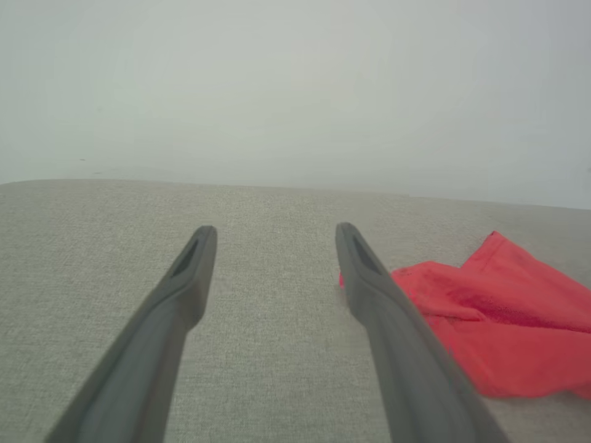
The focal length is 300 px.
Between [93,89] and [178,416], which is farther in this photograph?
[93,89]

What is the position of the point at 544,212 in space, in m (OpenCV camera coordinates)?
(0.388, -0.014, 0.466)

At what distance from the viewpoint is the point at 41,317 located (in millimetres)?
215

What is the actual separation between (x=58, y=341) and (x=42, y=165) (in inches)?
21.92

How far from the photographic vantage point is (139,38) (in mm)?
472

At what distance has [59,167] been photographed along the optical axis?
590 millimetres

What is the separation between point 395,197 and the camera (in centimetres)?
44.4

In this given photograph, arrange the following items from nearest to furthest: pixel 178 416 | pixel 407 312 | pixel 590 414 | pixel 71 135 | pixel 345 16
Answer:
pixel 407 312 → pixel 178 416 → pixel 590 414 → pixel 345 16 → pixel 71 135

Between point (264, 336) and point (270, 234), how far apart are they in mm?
125

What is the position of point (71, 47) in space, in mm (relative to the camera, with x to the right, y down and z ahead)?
(-375, -292, 471)

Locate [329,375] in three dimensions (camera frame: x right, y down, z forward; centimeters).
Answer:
(2.3, 10.4, 20.6)

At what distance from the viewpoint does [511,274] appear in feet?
0.983

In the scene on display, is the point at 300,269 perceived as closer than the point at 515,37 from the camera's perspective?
Yes

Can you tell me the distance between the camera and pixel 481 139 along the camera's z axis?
2.001 ft

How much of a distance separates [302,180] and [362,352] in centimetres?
45.4

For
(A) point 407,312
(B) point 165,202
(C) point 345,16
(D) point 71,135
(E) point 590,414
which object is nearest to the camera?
(A) point 407,312

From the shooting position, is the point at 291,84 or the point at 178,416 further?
the point at 291,84

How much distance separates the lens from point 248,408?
184 mm

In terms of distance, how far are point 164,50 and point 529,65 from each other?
65.3 cm

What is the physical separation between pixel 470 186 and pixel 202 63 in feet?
1.982

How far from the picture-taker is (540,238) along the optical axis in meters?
0.386

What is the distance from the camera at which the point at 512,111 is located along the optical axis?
582 mm

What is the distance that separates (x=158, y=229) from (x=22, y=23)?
1.527 feet
